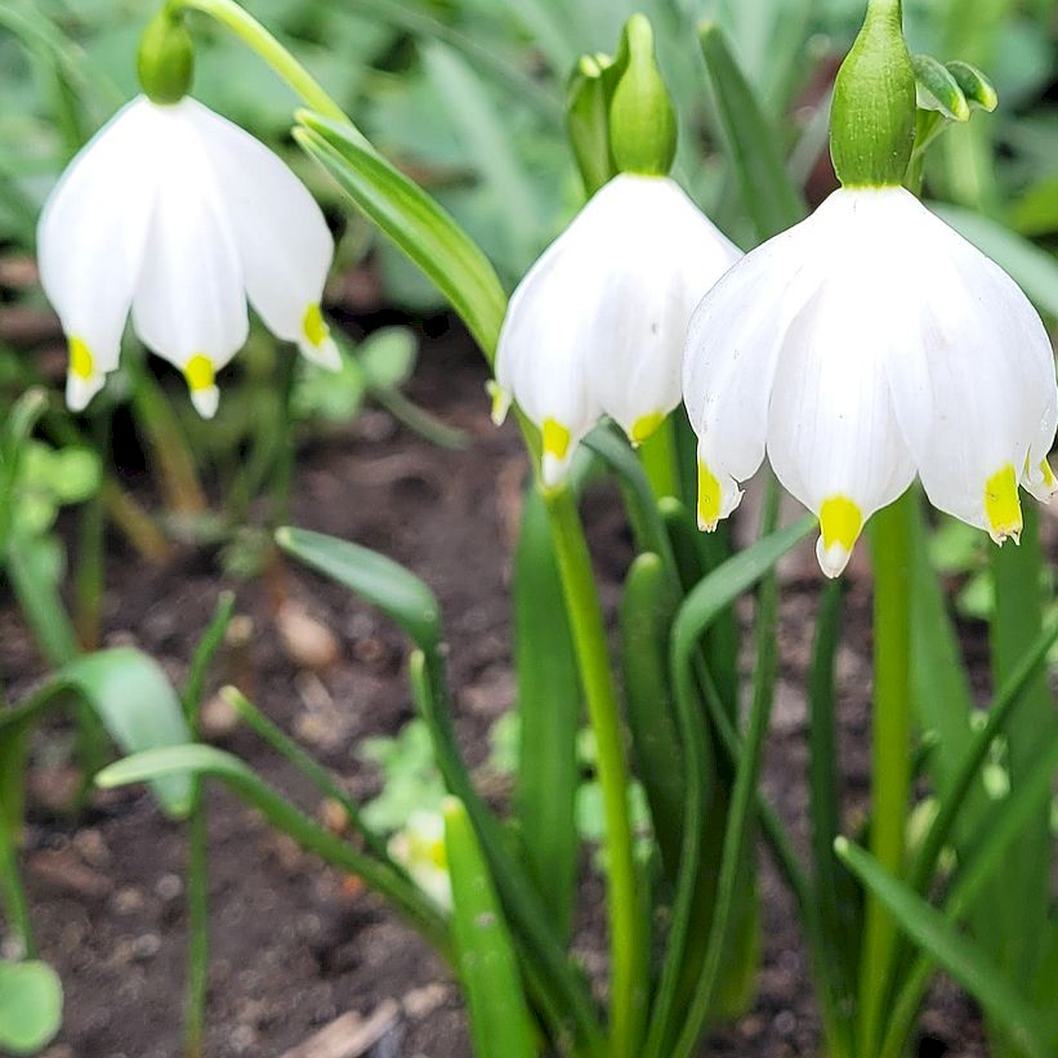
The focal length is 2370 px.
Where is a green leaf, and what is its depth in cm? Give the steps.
Location: (545, 715)
Opposite edges: (532, 487), (563, 936)
Size in the image = sqrt((563 - 532)**2 + (936 - 487)**2) = 450 px
Physical size ~ 3.9 cm
Distance = focal length * physical size / size in the image = 2370 * 3.9 / 450 = 20.5 cm
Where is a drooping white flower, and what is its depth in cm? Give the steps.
Location: (871, 374)
Opposite edges: (688, 340), (1057, 409)
Size in the image = sqrt((1057 - 688)**2 + (409 - 340)**2) = 375 px
Physical size ~ 2.3 cm
Distance = focal length * physical size / size in the image = 2370 * 2.3 / 375 = 14.5 cm
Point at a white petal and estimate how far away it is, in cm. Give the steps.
Location: (843, 391)
Opposite edges: (827, 574), (858, 193)
Size in the image = sqrt((858 - 827)**2 + (574 - 193)**2) = 382 px
Physical size ~ 2.4 cm
Distance = focal length * physical size / size in the image = 2370 * 2.4 / 382 = 14.9 cm
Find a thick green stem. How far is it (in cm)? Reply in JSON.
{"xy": [888, 757], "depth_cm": 18.8}
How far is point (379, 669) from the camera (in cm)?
27.5
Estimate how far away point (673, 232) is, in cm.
16.1
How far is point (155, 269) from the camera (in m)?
0.170
